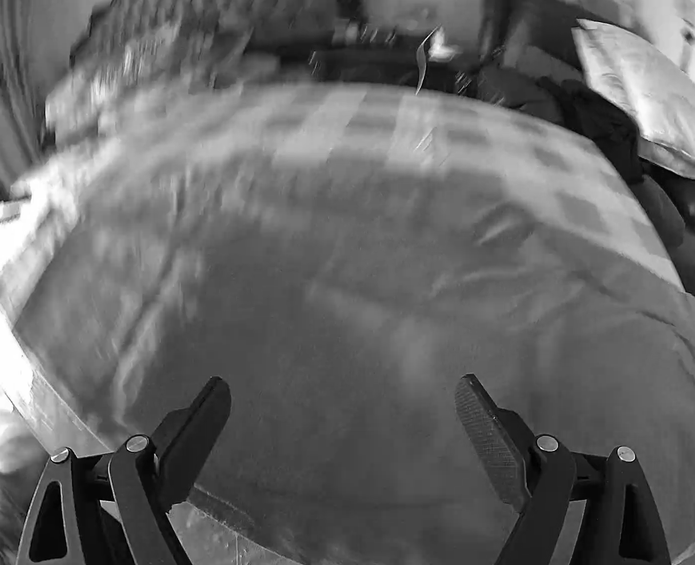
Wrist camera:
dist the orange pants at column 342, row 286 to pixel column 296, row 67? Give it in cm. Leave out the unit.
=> 139.6
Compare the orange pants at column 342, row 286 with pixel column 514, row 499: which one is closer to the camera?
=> pixel column 514, row 499
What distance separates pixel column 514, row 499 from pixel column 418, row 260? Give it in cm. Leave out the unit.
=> 13.9
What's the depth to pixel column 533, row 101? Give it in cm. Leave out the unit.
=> 50.8
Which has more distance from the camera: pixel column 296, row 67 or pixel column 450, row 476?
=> pixel column 296, row 67
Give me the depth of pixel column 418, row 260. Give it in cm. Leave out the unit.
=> 17.7
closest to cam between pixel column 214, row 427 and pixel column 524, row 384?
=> pixel column 214, row 427
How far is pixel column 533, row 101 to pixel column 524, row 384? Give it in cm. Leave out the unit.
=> 67.8
